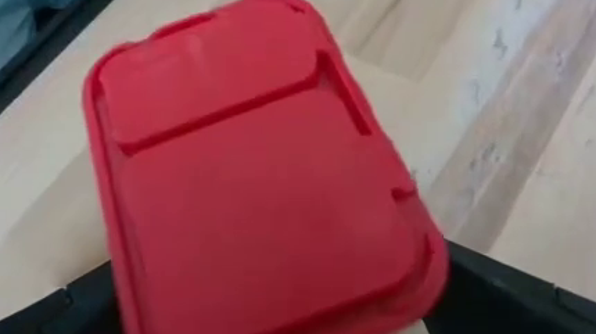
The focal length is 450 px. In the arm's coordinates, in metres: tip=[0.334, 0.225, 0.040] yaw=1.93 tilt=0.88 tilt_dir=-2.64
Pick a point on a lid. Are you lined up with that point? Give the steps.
Lid: pixel (279, 255)
Spot straight below the gripper: (289, 250)
Error right in the picture ≈ 0.001 m
Error up in the picture ≈ -0.017 m
Picture right, in the arm's axes = (cos(yaw), sin(yaw)) = (cos(1.93), sin(1.93)) = (-0.352, 0.936)
Picture up, in the arm's axes = (-sin(yaw), cos(yaw)) = (-0.936, -0.352)
Move = error right × picture right + error up × picture up = 0.001 × (-0.352, 0.936) + (-0.017) × (-0.936, -0.352) = (0.016, 0.007) m
Target = tip + move = (0.334, 0.225) + (0.016, 0.007) = (0.350, 0.232) m
Distance to move = √(0.016² + 0.007²) = 0.017 m
Lined up (within 0.02 m)? 0.017 < 0.02, so yes
